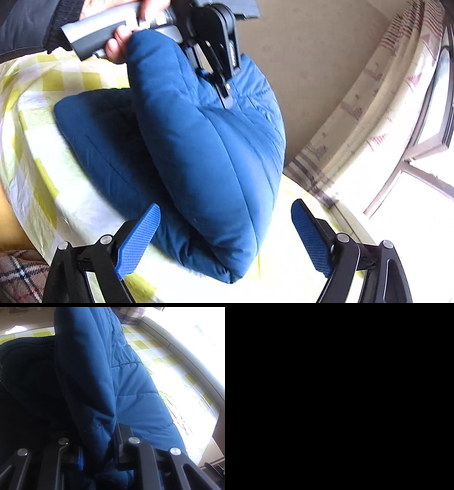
Say how far the white bedside table at (x=22, y=318) is from the point at (x=182, y=476).
Options: 131in | 37in | 69in
37in
how far away is the point at (x=179, y=347) from the camera in this shot
Options: 3in | 11in | 21in | 6in
21in
checking depth order, the white bedside table at (x=22, y=318) or the jacket at (x=86, y=360) nearer the camera?
Options: the jacket | the white bedside table
the jacket
Checking: how far is the jacket at (x=86, y=360) from the point at (x=169, y=348)?
Options: 44in | 23in
23in
